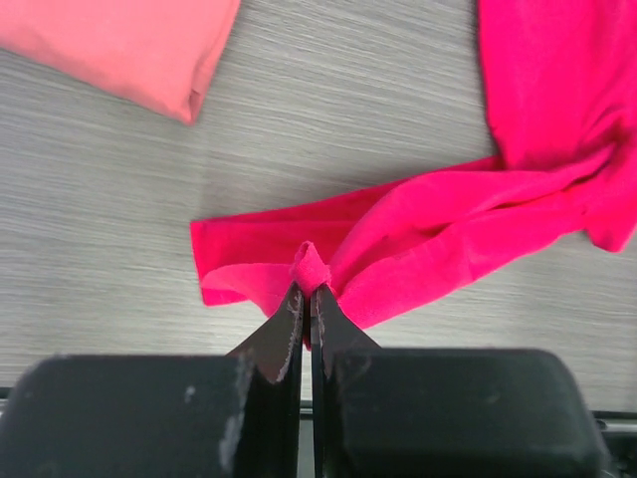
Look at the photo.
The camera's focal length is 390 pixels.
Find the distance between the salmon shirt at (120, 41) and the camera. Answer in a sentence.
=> That's 0.29 m.
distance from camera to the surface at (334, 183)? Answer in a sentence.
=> The depth is 0.38 m.
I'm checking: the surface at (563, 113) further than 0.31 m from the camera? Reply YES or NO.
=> YES
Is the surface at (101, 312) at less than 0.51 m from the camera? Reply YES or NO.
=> YES
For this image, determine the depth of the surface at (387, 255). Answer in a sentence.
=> The depth is 0.33 m.
